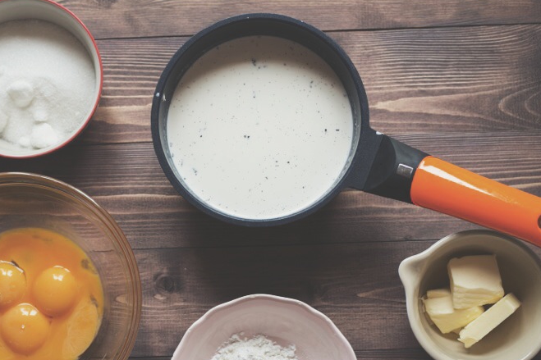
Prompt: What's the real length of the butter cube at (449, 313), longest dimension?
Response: I make the butter cube at (449, 313) about 4.3 cm.

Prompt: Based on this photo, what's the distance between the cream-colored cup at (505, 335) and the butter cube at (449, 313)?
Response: Looks like 5.3 cm.

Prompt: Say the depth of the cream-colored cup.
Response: 72.4 cm.

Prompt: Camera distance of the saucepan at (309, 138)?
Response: Close to 71.5 cm.

